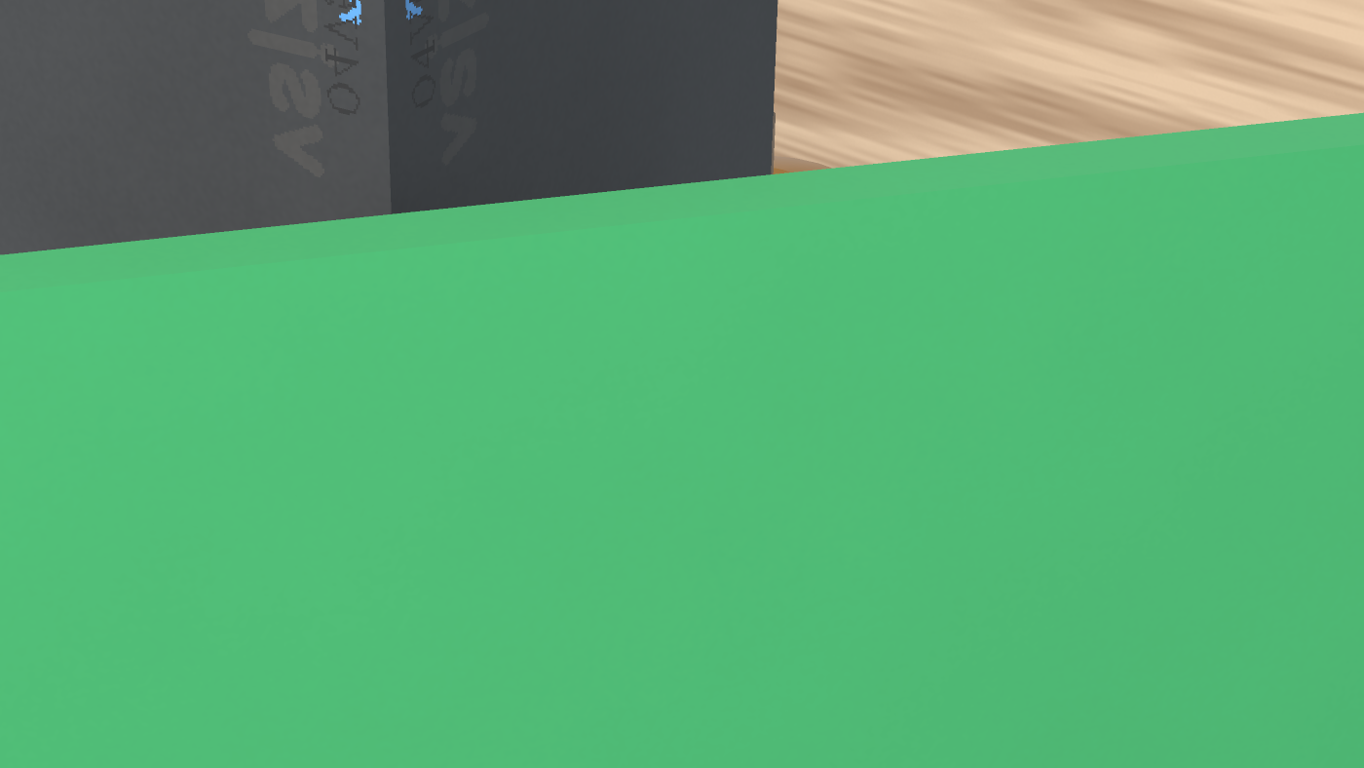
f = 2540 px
[request] depth from camera for point (755, 172)
A rough figure will do. Write numbers in words.
[reply] twenty-seven centimetres
[request] What depth does the camera see point (882, 384) at? A rough figure will do. Write numbers in words.
[reply] twenty-two centimetres
[request] What's the distance from my viewpoint to point (895, 319)? A rough figure will do. Write numbers in words.
[reply] twenty-two centimetres
[request] Please report the distance between the lens and point (665, 32). A rough figure will do. Write numbers in words.
[reply] twenty-five centimetres
[request] Is point (138, 64) nearer than 35 centimetres to the camera or not?
[reply] yes
[request] Distance of point (538, 752) relative to point (895, 319)? A rough figure will do. Write numbers in words.
[reply] five centimetres
[request] How far back from the lens is point (538, 752)? A rough figure will do. Write numbers in words.
[reply] twenty-three centimetres
[request] Now find how far point (665, 32) is from point (485, 710). A rough figure will do. Write numbers in words.
[reply] seven centimetres
